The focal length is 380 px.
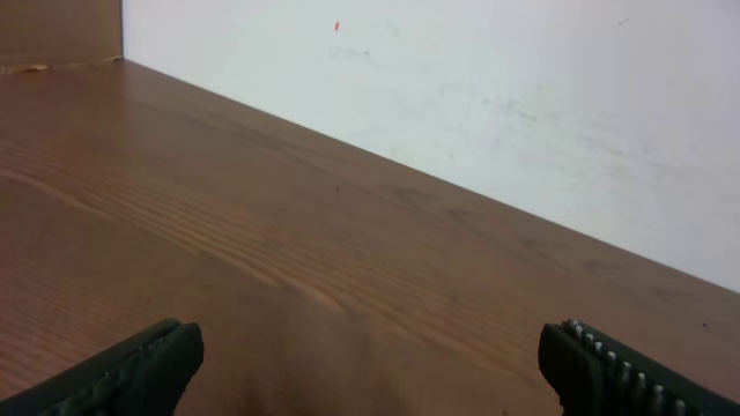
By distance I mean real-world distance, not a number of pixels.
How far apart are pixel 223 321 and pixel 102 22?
569 mm

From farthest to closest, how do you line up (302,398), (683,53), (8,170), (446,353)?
(683,53), (8,170), (446,353), (302,398)

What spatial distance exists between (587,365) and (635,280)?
1.848ft

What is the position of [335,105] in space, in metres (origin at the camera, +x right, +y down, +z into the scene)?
(-0.059, -0.164, 0.598)

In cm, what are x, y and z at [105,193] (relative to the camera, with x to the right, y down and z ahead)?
(-25.7, -1.5, 35.8)

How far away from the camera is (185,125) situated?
1.690ft

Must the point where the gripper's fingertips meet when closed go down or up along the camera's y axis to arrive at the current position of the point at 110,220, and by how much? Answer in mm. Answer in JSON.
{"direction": "up", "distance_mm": 24}

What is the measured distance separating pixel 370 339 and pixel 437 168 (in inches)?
14.21

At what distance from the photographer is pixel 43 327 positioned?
23.9 centimetres

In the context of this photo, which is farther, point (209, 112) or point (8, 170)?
point (209, 112)

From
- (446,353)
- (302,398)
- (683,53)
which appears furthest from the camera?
(683,53)

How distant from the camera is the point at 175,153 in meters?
0.45

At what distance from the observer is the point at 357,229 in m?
0.43

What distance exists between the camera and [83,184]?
1.178 feet

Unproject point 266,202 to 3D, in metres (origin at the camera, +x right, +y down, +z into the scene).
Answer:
(-0.120, -0.007, 0.424)

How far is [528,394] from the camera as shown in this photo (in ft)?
1.02

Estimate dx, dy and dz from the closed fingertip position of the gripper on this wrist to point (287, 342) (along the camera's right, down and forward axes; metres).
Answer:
(-0.064, 0.068, 0.188)

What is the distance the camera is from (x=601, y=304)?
45.5 centimetres

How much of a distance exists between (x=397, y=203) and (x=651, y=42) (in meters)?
0.38

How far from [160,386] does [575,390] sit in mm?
96

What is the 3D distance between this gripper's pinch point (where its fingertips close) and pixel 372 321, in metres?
0.24

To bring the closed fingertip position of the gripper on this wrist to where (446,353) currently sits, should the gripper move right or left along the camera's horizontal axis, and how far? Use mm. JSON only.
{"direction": "right", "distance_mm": 64}

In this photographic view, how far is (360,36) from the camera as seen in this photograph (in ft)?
1.78

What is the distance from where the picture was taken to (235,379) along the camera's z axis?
0.815 ft

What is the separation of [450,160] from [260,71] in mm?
334

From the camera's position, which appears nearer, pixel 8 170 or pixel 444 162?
pixel 8 170

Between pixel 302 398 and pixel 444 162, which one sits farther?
pixel 444 162
